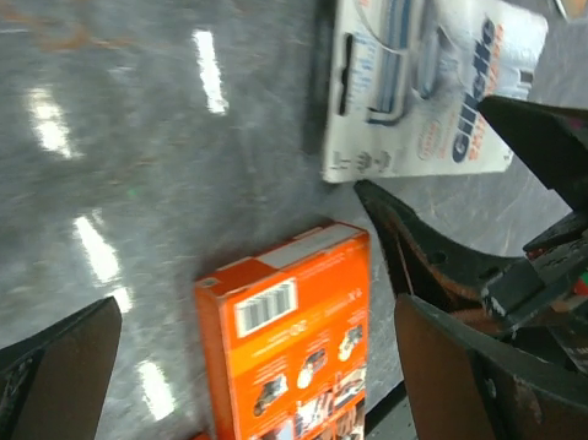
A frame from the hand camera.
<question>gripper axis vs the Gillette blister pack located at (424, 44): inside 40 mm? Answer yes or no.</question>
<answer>no</answer>
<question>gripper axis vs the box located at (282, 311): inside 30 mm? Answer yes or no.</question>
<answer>no</answer>
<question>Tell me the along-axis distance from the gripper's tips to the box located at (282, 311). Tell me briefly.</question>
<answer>The approach depth from the fingertips to the box located at (282, 311) is about 4.2 cm.</answer>
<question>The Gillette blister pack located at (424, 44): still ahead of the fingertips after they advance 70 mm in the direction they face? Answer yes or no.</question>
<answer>yes</answer>
